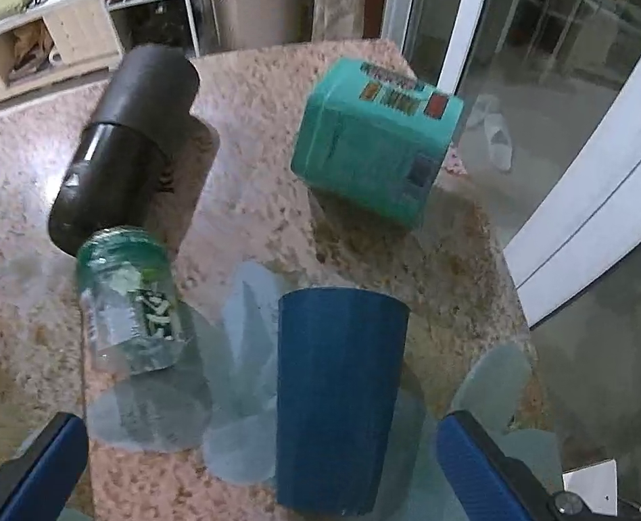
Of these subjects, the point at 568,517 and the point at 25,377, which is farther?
the point at 25,377

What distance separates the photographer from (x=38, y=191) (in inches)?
12.37

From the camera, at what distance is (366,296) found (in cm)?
20.7

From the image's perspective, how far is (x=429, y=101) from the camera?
0.800 ft

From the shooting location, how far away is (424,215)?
1.056 feet

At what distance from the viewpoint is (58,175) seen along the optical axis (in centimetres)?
32.4

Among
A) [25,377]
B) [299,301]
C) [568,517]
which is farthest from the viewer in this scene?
[25,377]

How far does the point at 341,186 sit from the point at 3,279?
0.282 meters

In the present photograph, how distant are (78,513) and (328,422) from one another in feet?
0.601

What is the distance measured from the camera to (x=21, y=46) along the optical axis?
1351 millimetres

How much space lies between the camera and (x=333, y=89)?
243 millimetres

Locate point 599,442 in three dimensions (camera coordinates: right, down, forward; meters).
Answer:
(0.878, 0.519, 0.966)

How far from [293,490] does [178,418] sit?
95 mm

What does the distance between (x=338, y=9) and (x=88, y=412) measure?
1.431 m

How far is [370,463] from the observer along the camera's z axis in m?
0.189

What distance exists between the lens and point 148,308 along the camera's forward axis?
0.707ft

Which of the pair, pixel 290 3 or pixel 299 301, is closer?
pixel 299 301

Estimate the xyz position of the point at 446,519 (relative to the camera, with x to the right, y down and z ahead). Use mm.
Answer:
(87, 163, 221)

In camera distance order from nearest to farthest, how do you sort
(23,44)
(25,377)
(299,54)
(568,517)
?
(568,517), (25,377), (299,54), (23,44)

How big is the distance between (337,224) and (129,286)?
0.522 feet

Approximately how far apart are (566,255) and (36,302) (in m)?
0.749

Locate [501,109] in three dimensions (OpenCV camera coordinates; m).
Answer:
(0.760, -0.627, 1.526)

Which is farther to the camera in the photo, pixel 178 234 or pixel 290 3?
pixel 290 3
